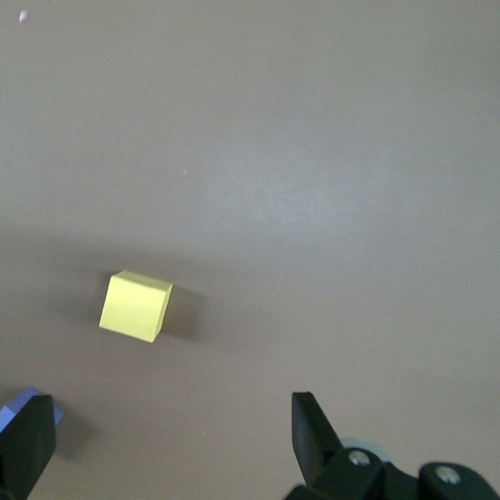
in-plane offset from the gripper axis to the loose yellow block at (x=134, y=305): 5.9 cm to the left; 3.2 cm down
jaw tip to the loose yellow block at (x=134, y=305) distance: 28.7 cm
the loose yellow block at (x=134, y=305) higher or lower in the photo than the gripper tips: higher
